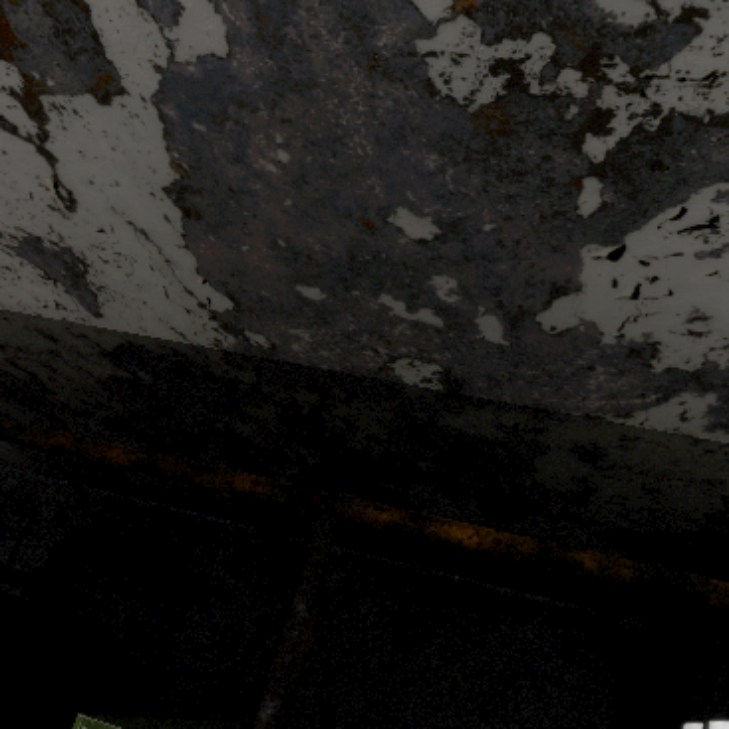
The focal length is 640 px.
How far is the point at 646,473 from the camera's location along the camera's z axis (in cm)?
737

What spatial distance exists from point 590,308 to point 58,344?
7120 mm

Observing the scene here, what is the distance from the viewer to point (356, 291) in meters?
5.86

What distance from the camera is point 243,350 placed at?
7.52 metres

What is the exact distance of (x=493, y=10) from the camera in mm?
3420

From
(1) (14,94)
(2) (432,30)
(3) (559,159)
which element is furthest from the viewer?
(1) (14,94)

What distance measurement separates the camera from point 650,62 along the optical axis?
340 centimetres

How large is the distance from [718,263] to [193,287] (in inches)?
186

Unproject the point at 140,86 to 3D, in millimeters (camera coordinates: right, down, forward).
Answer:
(-1515, -1858, 4537)

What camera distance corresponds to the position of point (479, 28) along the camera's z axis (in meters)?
3.52

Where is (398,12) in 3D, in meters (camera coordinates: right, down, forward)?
(0.19, -1.86, 3.58)

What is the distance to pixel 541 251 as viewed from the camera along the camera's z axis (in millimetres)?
4769

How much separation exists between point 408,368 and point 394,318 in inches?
35.1

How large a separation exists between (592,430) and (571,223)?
310 cm

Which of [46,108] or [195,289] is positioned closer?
[46,108]

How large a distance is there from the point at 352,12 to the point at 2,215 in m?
4.48

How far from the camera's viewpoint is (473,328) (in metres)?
5.84

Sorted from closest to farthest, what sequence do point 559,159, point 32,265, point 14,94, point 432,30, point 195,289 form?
point 432,30, point 559,159, point 14,94, point 195,289, point 32,265

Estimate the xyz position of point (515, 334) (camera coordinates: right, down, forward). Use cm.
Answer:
(137, -24, 574)

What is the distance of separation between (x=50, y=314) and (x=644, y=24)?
729cm

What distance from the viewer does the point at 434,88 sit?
3.90 meters

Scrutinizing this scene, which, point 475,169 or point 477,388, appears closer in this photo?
point 475,169

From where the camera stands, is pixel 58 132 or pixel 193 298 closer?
pixel 58 132
